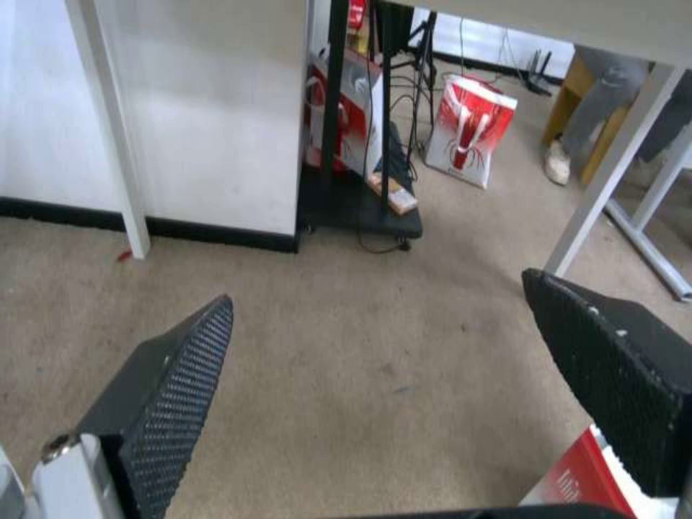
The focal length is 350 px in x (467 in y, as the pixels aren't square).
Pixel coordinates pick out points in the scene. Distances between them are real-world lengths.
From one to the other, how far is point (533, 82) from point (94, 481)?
327.6 cm

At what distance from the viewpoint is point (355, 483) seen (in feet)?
2.29

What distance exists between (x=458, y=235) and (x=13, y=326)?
4.280ft

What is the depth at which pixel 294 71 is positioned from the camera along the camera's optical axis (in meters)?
0.82

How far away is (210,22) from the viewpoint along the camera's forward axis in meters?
0.77

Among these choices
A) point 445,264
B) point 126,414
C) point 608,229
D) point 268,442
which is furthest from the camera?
point 608,229

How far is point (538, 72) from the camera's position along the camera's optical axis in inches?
111.62

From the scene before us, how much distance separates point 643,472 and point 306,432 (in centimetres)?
72.8

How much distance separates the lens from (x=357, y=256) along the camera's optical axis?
1130 millimetres

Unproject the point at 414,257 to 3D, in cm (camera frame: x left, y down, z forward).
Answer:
(-22.3, -2.3, 117.8)

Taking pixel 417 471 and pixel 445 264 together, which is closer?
pixel 417 471

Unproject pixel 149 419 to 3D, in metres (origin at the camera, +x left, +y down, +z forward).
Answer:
(0.043, 0.025, 0.074)

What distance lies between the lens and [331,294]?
100.9 cm

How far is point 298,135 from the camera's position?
90.6 cm

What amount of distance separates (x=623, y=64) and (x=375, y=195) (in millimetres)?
1159

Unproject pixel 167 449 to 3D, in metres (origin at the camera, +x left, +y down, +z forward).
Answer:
(0.043, 0.033, 0.082)

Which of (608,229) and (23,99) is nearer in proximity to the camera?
(23,99)

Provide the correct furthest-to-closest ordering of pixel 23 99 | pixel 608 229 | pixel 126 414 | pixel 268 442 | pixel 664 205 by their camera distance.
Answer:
pixel 664 205, pixel 608 229, pixel 23 99, pixel 268 442, pixel 126 414

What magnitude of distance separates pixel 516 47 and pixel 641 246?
1.78 m

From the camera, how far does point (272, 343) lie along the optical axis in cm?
87.1

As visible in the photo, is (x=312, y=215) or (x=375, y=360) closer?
(x=375, y=360)

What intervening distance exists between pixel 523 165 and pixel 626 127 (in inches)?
39.56

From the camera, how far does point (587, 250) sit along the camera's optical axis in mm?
1401
